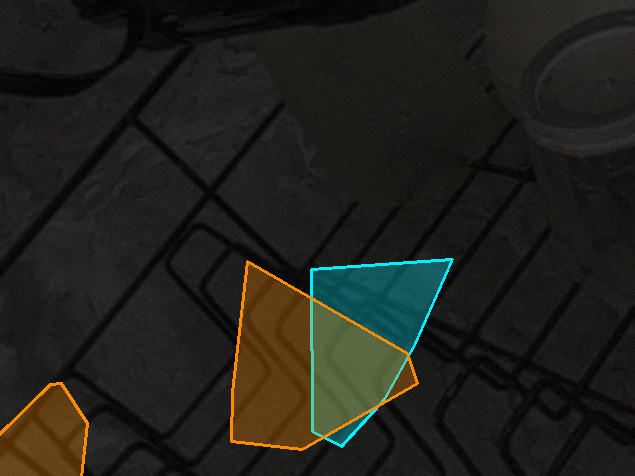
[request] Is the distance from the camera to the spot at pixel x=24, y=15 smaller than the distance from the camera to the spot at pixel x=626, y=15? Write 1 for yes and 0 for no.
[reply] 0
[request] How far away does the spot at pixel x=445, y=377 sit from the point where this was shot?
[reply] 15.2 in
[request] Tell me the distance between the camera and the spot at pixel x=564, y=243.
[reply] 13.5 in
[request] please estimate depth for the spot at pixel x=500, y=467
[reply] 13.7 in
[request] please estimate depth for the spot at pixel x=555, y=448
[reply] 13.5 in
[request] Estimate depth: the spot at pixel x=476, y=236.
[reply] 16.7 in
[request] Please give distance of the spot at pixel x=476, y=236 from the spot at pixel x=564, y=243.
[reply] 3.3 in
